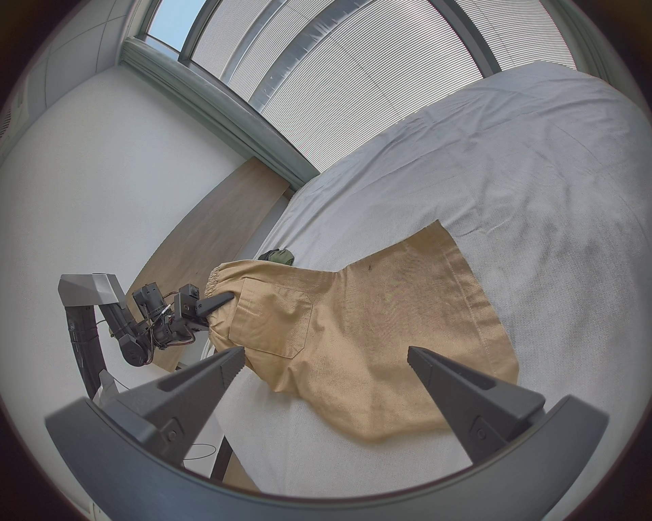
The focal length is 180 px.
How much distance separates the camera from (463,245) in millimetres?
196

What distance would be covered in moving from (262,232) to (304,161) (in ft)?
2.05

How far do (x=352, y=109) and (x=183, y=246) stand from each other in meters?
1.30

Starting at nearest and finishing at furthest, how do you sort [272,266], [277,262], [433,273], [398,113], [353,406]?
[353,406]
[433,273]
[272,266]
[277,262]
[398,113]

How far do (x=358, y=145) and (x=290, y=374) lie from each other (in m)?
1.32

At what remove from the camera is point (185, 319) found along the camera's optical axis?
9.04 inches

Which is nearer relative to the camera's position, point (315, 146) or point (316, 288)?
point (316, 288)

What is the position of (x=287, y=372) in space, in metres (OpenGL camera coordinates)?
(-0.061, -0.179, -0.249)

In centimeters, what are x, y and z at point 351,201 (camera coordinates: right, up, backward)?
(8.0, 18.3, -52.8)

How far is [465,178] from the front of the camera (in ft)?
0.81

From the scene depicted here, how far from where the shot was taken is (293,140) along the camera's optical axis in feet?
3.85

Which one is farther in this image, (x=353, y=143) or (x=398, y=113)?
(x=353, y=143)

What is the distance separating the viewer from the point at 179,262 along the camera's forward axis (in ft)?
2.51

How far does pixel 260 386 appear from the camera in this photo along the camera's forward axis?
1.028 feet

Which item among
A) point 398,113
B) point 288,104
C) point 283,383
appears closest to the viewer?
point 283,383

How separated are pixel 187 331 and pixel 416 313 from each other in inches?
14.44

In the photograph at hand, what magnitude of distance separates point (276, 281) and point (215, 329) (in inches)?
5.29

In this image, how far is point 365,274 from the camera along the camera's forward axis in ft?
0.95

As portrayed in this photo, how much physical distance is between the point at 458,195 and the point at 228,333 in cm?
43.6

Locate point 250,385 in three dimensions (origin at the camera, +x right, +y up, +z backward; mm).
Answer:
(-174, -288, -337)

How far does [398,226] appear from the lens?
1.025 feet

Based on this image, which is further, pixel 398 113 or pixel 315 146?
pixel 315 146

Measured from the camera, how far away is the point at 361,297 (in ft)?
0.90
